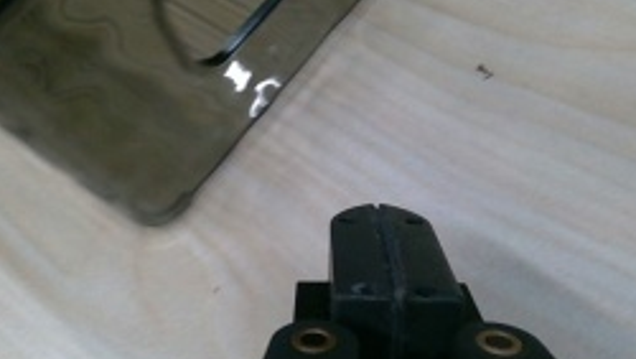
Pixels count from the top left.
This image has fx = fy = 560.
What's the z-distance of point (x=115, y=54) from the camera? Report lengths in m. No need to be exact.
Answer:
0.10
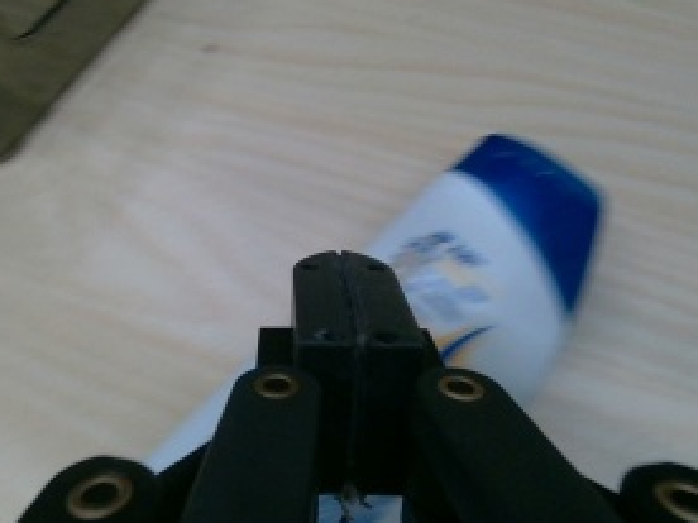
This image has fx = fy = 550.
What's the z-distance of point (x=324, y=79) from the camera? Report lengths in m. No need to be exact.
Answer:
0.22
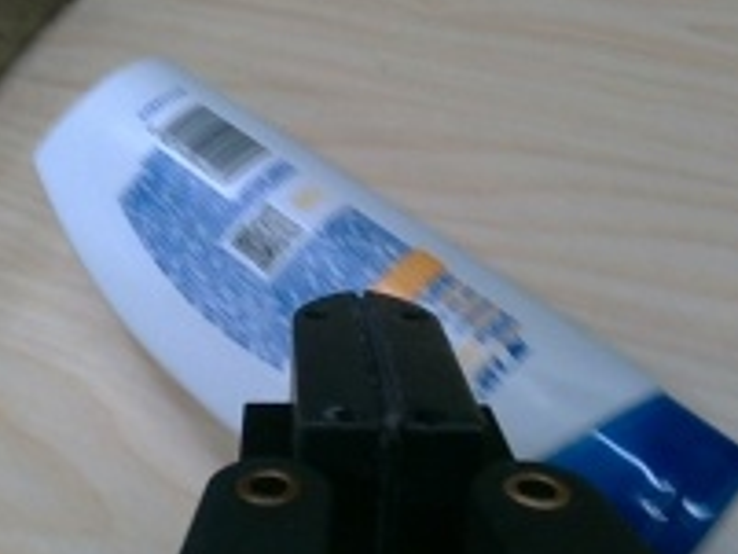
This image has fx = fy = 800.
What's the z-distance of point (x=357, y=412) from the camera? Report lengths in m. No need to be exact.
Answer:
0.08
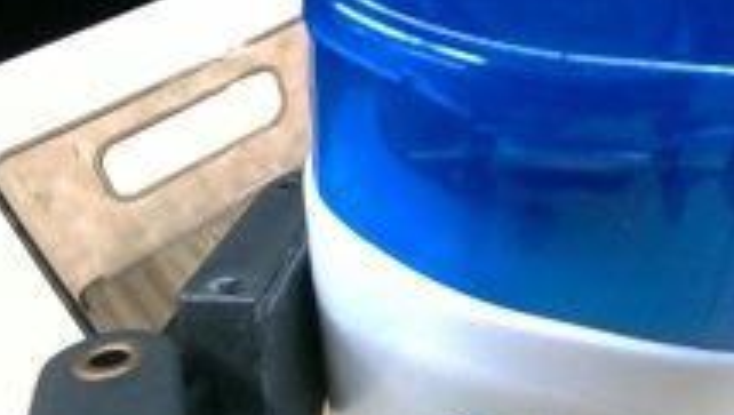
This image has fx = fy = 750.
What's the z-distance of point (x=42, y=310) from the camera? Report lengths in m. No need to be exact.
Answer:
0.34
